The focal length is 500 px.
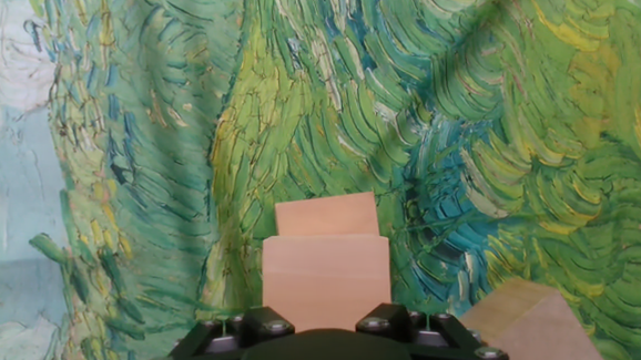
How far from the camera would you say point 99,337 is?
0.335 m

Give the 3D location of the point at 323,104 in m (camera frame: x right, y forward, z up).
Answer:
(0.002, 0.364, 0.055)

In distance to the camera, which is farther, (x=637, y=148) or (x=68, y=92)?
(x=637, y=148)

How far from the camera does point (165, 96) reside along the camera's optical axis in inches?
13.75

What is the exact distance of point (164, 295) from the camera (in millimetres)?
341

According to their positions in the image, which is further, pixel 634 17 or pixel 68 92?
pixel 634 17

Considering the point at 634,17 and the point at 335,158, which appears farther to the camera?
the point at 634,17

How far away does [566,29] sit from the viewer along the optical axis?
392 millimetres

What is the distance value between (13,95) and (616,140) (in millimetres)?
440

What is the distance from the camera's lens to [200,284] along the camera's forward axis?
341 millimetres

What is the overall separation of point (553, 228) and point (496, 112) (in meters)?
0.099

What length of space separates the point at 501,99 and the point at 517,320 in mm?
166

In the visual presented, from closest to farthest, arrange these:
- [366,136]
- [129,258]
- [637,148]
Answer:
[129,258] → [366,136] → [637,148]

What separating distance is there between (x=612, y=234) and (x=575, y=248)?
33mm

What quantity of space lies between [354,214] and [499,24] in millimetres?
201

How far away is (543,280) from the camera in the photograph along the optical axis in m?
0.370

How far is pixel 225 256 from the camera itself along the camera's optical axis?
34.2 centimetres

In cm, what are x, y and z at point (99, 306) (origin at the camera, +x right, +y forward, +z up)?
(-14.6, 33.7, -8.3)

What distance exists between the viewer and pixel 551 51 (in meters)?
0.389

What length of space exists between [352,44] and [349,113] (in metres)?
0.052

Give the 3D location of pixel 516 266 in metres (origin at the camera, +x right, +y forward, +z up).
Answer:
(0.145, 0.369, -0.064)

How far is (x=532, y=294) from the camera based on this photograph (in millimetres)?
325

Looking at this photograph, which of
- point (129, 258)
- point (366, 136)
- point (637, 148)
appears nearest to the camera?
point (129, 258)
